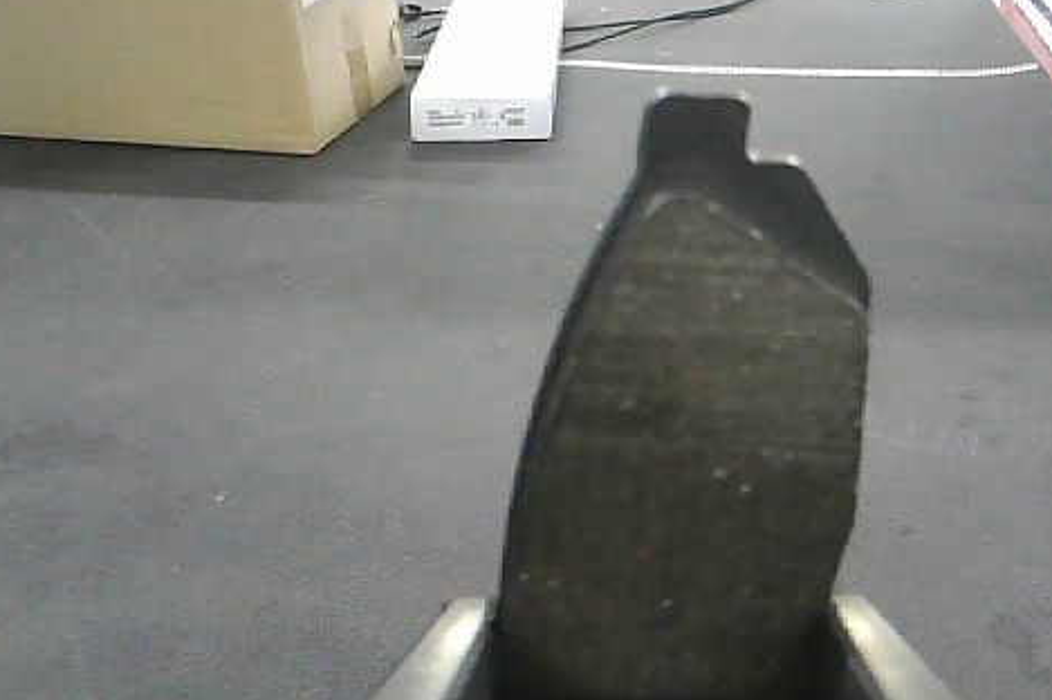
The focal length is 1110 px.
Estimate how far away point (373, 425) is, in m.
0.672
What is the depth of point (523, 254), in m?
0.881
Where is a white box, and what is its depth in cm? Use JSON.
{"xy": [483, 88], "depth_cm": 109.8}
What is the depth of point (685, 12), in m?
1.538
